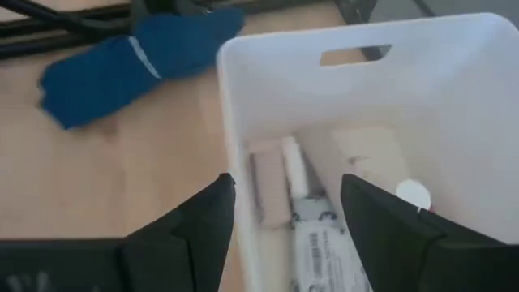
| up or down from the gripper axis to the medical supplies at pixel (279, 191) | Down. |
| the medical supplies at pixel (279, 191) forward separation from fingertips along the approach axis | 22.7 cm. |
